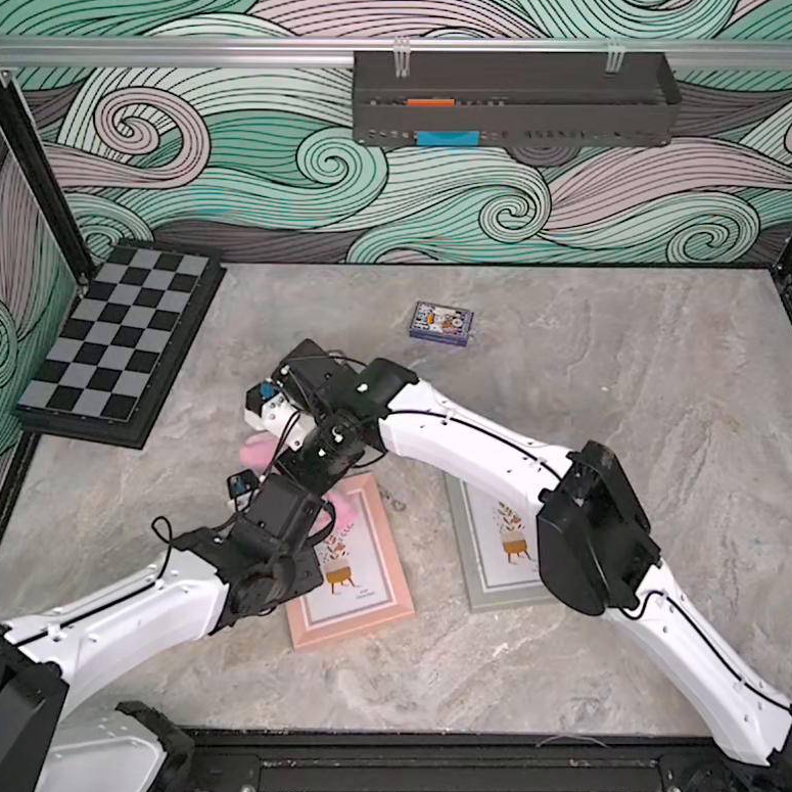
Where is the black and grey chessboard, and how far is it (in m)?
(106, 377), 1.046 m
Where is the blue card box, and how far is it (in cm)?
(431, 323), 114.0 cm
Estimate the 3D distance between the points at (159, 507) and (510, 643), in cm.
46.9
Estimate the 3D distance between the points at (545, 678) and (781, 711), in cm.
25.3
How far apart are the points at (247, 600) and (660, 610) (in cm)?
35.4
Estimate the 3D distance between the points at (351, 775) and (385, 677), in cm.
10.0
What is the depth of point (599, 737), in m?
0.80
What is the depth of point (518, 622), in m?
0.87
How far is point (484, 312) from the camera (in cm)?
117.5
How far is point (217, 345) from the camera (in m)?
1.14
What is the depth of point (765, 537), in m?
0.94
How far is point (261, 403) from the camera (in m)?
0.86
